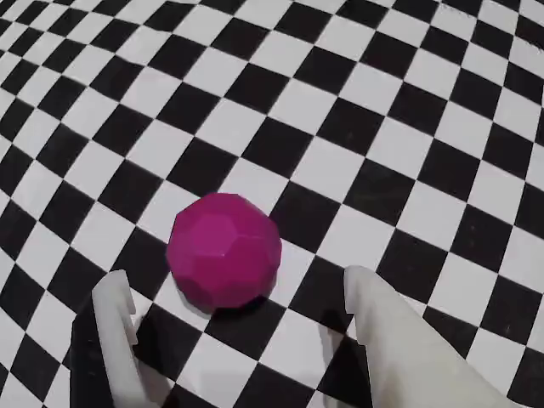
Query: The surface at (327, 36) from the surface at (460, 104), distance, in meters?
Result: about 0.062 m
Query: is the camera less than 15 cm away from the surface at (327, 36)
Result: no
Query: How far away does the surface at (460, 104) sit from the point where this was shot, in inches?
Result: about 6.9 in
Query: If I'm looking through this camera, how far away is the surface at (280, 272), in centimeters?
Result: about 14.9 cm
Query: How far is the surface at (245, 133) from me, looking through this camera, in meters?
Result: about 0.169 m
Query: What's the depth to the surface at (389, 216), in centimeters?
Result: about 15.6 cm
